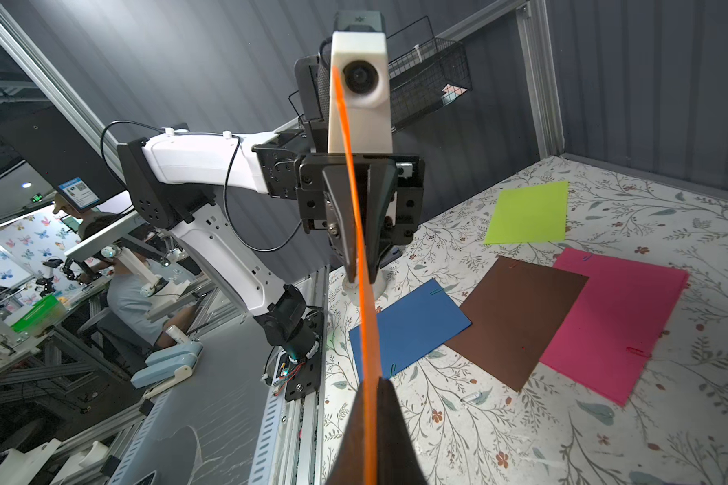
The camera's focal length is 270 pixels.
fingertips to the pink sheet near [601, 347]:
14.9 in
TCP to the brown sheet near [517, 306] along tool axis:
11.3 in
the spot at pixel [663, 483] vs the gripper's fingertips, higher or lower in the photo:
lower
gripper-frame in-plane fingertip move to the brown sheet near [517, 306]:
right by 8.7 in, then down by 7.8 in
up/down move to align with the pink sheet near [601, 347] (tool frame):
down by 6.9 in
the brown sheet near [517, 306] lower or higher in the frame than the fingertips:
higher
